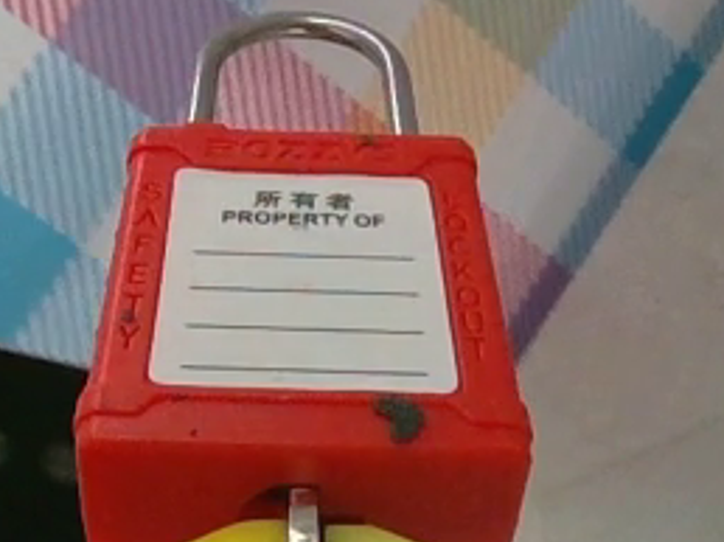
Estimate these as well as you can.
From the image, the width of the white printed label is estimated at 3 centimetres.
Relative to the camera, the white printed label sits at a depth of 11 centimetres.
